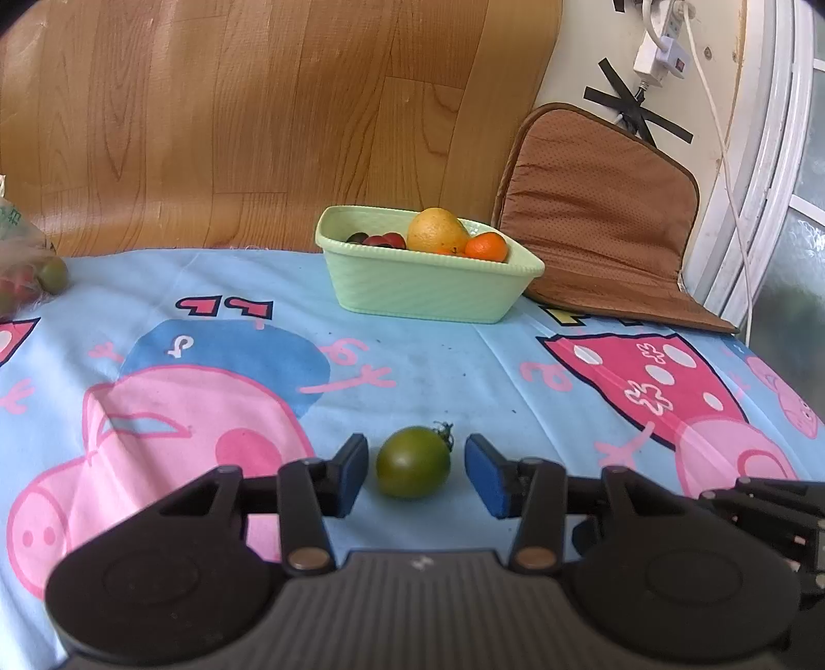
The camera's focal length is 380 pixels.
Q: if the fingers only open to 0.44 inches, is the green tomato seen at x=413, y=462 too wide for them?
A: yes
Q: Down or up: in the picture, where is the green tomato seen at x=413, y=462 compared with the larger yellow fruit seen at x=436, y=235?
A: down
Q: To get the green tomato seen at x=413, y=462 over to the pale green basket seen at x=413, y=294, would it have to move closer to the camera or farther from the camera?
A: farther
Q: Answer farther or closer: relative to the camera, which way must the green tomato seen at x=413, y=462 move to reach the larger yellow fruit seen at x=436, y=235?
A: farther
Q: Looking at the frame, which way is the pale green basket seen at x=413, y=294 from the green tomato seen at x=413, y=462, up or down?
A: up
